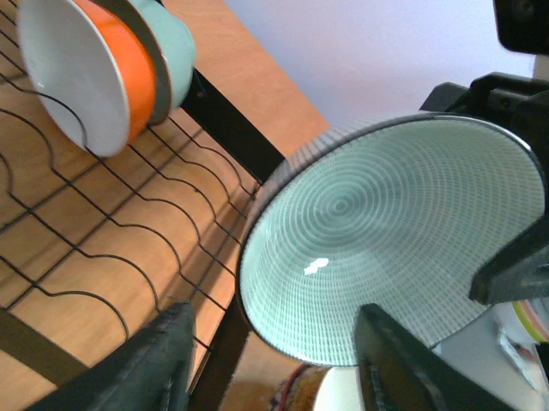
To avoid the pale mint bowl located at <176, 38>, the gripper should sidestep right.
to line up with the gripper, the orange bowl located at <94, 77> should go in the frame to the right.
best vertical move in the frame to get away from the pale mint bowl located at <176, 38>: down
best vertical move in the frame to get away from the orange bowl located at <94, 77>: down
